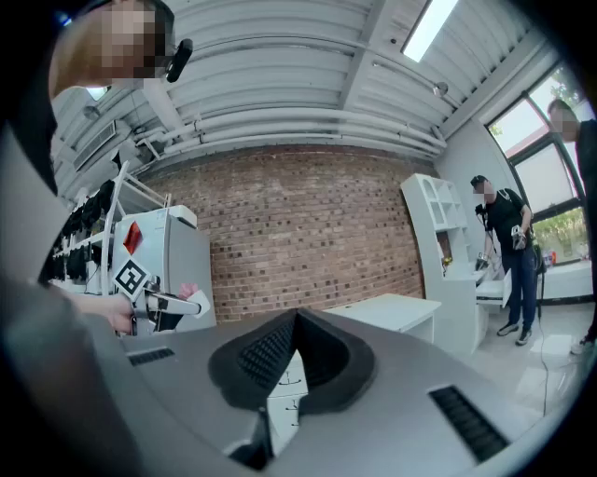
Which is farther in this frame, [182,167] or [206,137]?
[182,167]

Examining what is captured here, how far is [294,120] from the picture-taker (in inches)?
46.91

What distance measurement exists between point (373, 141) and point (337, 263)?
1.60 meters

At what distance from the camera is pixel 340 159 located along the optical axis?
1503 mm

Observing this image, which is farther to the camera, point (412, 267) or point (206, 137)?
point (412, 267)

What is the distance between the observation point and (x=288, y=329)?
0.294 ft

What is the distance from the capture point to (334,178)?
142.9 cm

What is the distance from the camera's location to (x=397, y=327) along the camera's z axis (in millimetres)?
590

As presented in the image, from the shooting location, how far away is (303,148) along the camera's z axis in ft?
4.86

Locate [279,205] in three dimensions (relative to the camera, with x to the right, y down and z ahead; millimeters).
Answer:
(-199, -314, 1290)

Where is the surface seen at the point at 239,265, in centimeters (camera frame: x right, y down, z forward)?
(-52.4, 23.3, 113.7)

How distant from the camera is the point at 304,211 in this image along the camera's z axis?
1303 millimetres

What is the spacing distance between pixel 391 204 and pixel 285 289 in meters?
1.47

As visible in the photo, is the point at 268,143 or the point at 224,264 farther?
the point at 268,143

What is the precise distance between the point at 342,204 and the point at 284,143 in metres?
1.00

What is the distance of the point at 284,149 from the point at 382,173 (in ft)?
4.07

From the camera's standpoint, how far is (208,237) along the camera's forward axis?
107.7 centimetres

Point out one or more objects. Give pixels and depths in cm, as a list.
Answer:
- table [384,310]: 85.0 cm
- flower [188,292]: 25.5 cm
